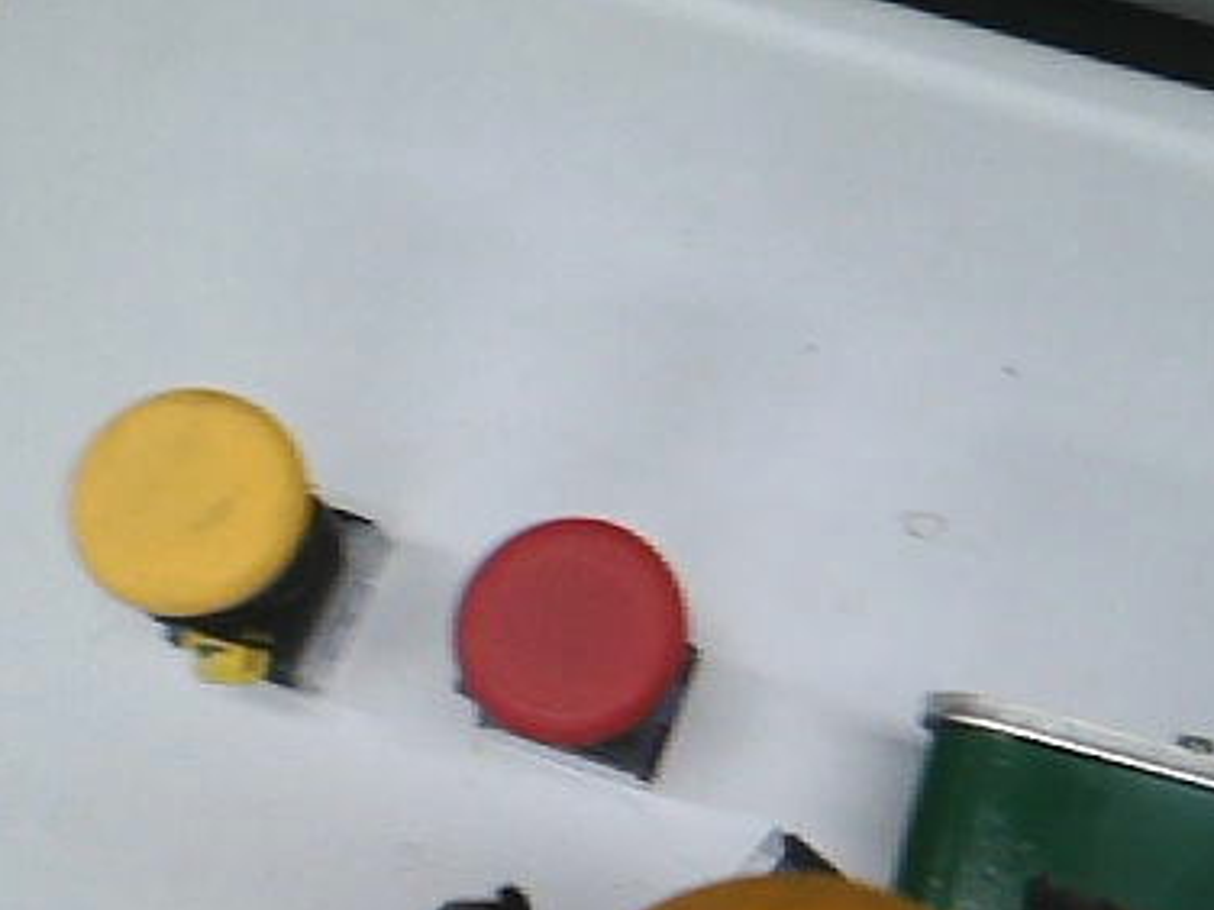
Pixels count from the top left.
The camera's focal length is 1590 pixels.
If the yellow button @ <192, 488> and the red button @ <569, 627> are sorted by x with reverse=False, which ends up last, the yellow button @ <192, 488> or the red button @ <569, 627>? The red button.
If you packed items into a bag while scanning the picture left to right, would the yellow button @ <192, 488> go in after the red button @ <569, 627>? No.
